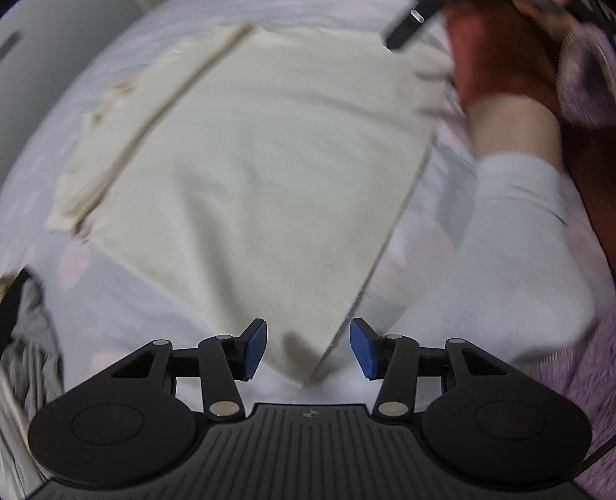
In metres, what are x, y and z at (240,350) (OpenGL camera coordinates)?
(-0.026, -0.036, -0.102)

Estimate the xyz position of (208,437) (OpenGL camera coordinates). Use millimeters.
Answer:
(-22, -39, -50)

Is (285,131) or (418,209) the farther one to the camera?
(285,131)

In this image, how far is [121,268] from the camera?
226mm

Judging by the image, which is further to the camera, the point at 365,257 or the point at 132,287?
the point at 132,287

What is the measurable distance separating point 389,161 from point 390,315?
0.111 meters

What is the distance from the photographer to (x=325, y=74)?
25.1 centimetres

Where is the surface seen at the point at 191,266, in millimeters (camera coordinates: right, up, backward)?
(-88, -8, -200)

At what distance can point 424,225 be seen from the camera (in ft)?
0.569

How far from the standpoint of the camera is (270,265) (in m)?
0.186

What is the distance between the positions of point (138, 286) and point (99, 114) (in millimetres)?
386

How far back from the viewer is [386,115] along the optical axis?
0.213 meters

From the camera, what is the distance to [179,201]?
22.9 cm

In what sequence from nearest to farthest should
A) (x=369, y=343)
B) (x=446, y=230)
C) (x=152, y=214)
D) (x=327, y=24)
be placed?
(x=369, y=343) < (x=446, y=230) < (x=152, y=214) < (x=327, y=24)

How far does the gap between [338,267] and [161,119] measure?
29.8cm

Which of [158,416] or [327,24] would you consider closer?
[158,416]

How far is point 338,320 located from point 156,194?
0.207 meters

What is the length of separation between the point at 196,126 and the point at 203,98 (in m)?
0.053

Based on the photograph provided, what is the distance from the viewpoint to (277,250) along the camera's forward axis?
0.621ft

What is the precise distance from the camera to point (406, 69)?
231 mm

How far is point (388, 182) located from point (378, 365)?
0.133 m

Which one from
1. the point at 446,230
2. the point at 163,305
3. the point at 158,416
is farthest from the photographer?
the point at 163,305

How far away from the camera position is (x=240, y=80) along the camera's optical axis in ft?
0.931
